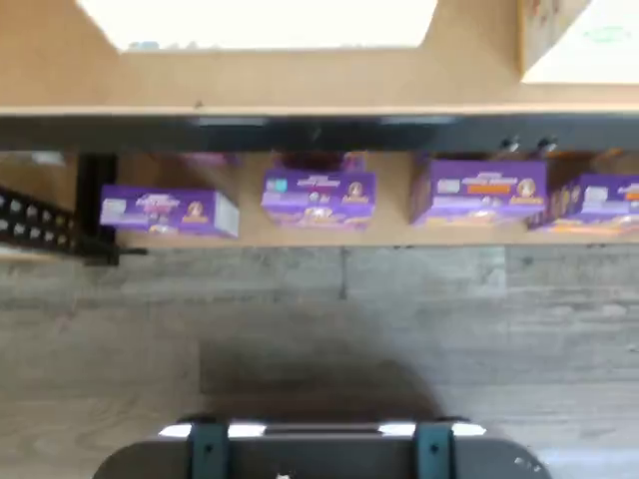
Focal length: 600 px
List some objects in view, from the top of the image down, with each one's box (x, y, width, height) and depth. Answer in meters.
white box: [77, 0, 360, 52]; 0.263 m
white box: [520, 0, 119, 84]; 0.240 m
purple box: [411, 160, 136, 66]; 0.742 m
purple box: [262, 168, 114, 62]; 0.745 m
purple box: [528, 174, 111, 61]; 0.748 m
purple box: [100, 186, 139, 52]; 0.744 m

